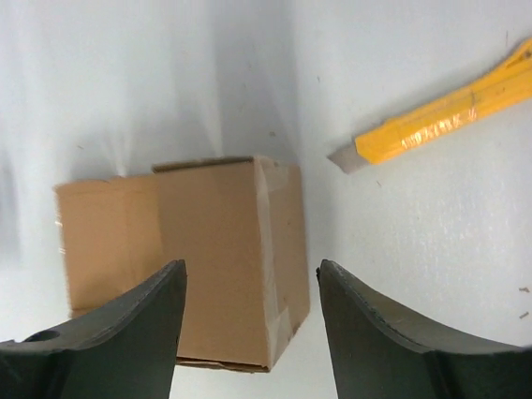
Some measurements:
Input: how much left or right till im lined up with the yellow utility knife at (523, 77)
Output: Right by 0.160 metres
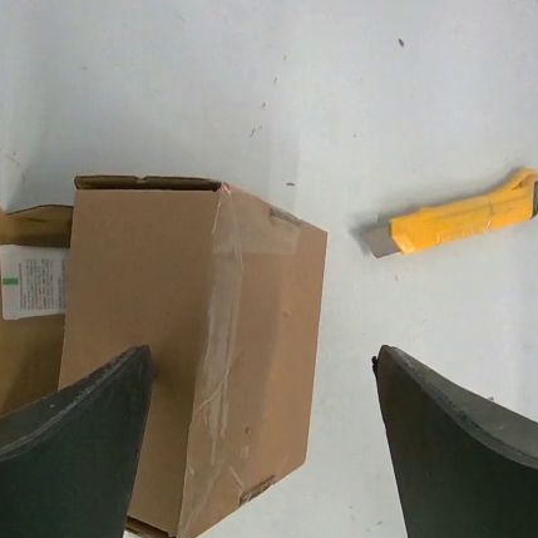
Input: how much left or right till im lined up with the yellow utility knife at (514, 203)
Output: Right by 0.161 metres
